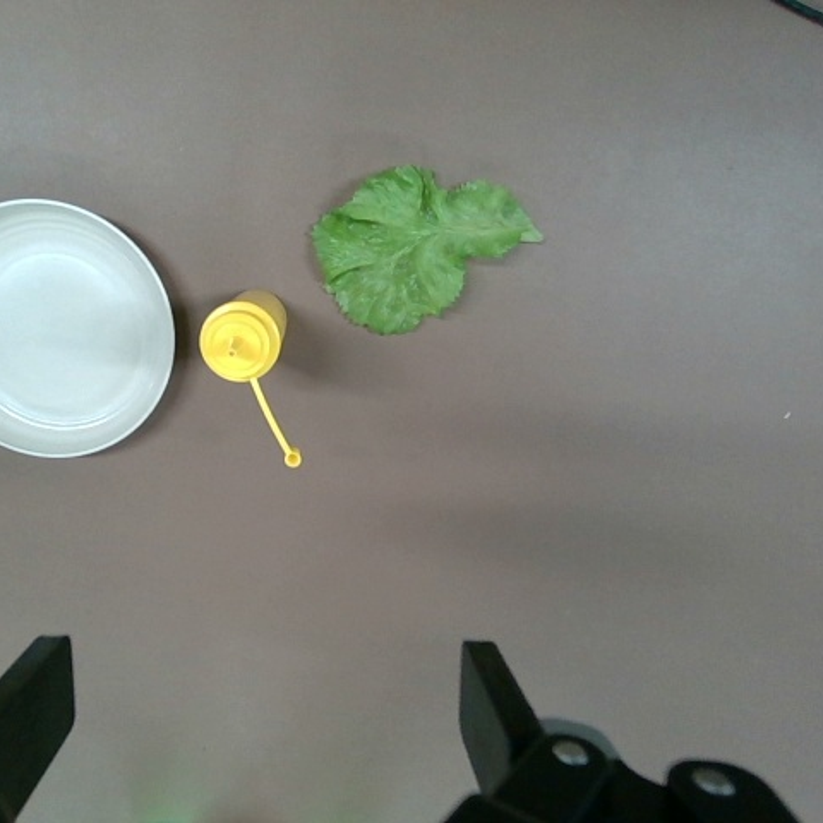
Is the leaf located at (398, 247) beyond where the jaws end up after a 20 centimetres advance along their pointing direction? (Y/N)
Y
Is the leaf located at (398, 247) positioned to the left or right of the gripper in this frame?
For the leaf located at (398, 247), it's right.
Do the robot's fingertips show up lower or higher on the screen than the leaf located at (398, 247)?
The robot's fingertips are lower in the image.
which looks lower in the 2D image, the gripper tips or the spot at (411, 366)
In the 2D image, the gripper tips appear lower than the spot at (411, 366).
